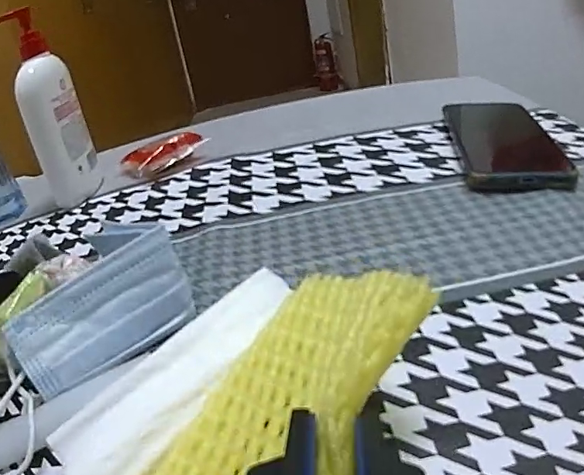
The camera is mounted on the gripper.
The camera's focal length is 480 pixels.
pixel (155, 410) z-depth: 154mm
pixel (549, 456) depth: 128mm
Euclidean distance pixel (286, 233) to pixel (549, 456): 196mm
